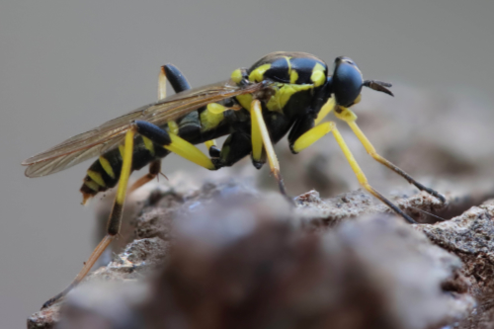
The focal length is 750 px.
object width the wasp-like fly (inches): 0.1
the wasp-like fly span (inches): 0.5
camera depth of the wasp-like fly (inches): 1.1
